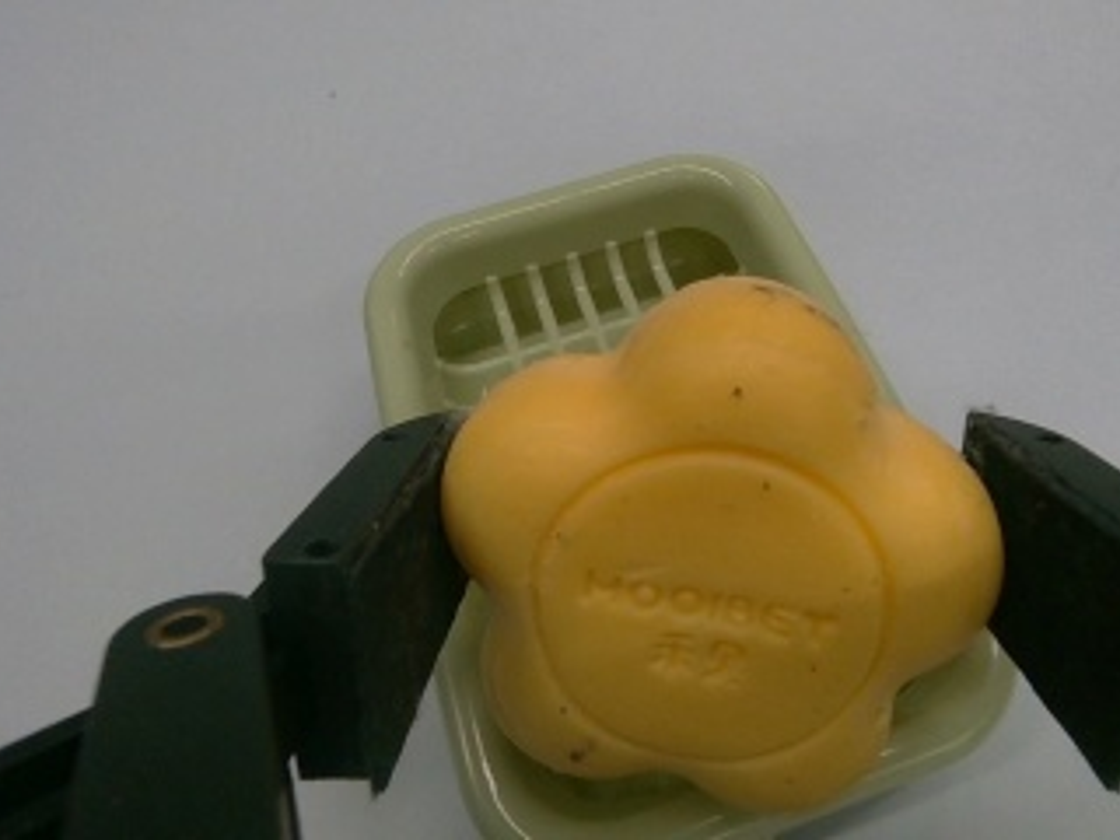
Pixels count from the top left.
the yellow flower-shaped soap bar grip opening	5 cm.
